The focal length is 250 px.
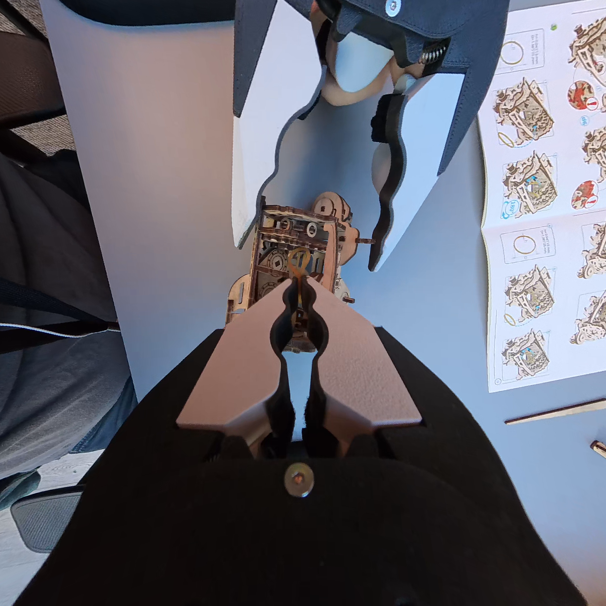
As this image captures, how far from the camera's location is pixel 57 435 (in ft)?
0.867

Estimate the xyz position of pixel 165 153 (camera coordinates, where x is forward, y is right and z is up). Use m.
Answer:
(0.191, -0.103, 0.112)

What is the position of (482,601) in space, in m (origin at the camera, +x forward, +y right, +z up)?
(0.037, 0.026, -0.043)

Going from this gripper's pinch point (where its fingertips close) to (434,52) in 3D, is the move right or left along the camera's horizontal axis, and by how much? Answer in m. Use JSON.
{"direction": "right", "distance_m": 0.058}

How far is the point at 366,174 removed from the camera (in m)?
0.202

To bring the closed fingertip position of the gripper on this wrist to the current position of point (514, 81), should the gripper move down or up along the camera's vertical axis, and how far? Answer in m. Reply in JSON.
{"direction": "up", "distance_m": 0.157}

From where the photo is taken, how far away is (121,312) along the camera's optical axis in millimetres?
208

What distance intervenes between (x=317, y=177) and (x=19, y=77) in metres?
0.344

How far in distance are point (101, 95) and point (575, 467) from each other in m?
0.536

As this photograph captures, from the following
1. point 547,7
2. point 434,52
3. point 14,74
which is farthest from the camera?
point 14,74

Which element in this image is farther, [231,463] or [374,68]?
[374,68]

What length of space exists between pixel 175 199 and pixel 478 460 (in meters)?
0.228

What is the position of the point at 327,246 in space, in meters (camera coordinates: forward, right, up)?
(0.144, 0.014, 0.032)

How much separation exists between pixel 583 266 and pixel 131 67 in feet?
1.283

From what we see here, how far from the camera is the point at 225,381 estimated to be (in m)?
0.075

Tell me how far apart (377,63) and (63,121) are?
1.149 m

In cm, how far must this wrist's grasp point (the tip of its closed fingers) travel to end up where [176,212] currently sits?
12.2

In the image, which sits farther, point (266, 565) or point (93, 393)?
point (93, 393)

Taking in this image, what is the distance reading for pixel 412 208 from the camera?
14.1 cm

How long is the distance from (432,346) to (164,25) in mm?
321

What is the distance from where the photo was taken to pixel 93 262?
0.256 metres

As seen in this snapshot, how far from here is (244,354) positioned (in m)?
0.085

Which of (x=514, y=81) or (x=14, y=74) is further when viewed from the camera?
(x=14, y=74)

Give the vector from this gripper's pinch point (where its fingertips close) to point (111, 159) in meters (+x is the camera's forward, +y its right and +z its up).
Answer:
(0.036, -0.141, 0.094)

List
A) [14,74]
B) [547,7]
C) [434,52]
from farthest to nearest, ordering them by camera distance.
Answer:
[14,74], [547,7], [434,52]

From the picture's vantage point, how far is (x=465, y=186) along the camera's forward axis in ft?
0.684

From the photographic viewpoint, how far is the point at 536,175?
0.669 ft
